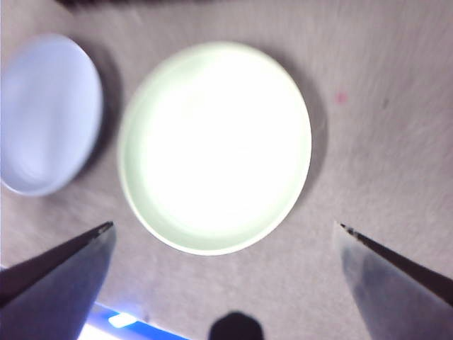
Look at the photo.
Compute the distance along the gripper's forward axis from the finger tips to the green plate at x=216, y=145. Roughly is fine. Estimated 20cm.
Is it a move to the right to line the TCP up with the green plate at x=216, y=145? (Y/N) N
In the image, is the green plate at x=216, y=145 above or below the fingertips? The green plate at x=216, y=145 appears above the fingertips in the image.
